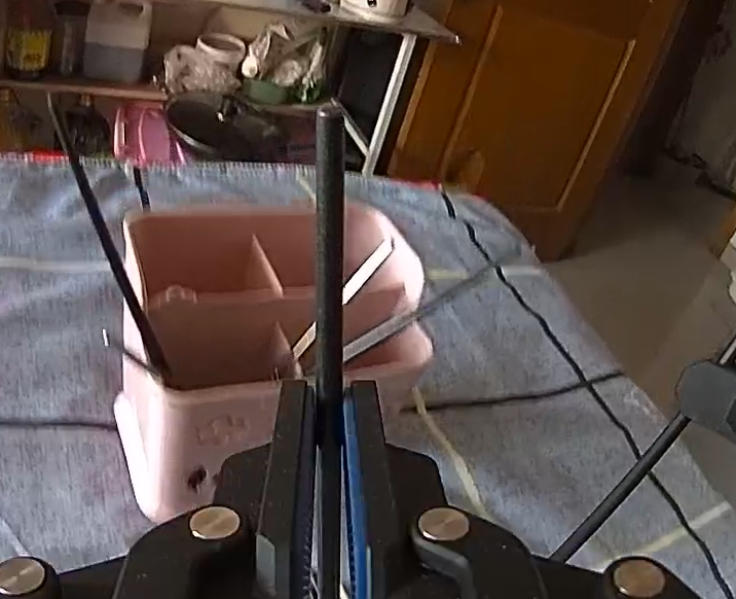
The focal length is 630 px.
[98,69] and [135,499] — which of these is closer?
[135,499]

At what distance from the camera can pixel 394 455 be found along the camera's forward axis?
4.01 inches

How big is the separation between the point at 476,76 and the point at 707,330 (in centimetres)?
139.7

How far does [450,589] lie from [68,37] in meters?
1.594

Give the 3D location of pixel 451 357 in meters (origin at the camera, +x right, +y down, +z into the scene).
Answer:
(0.067, 0.047, 0.500)

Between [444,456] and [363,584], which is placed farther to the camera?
[444,456]

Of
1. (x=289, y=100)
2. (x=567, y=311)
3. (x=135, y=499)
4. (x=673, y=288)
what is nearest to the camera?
(x=135, y=499)

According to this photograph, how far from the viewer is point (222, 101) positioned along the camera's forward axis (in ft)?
4.656

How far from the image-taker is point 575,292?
2089 mm

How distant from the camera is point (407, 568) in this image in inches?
3.11

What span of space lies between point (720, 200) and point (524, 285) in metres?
3.552

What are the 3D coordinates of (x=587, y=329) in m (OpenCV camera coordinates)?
(0.211, 0.032, 0.584)

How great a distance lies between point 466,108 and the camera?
1.607m

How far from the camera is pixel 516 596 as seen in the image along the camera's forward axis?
0.070 metres

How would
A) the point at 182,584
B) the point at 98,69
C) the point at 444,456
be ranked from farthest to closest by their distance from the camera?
the point at 98,69 → the point at 444,456 → the point at 182,584

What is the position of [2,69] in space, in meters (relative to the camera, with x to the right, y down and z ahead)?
(-0.892, -0.544, 1.281)

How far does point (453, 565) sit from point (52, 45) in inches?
62.87

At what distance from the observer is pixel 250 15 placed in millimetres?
1561

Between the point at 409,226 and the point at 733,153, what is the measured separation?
3.830m

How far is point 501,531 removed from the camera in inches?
3.22

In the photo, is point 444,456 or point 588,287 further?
point 588,287

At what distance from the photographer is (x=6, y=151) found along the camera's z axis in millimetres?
1363

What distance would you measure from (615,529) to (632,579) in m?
0.383
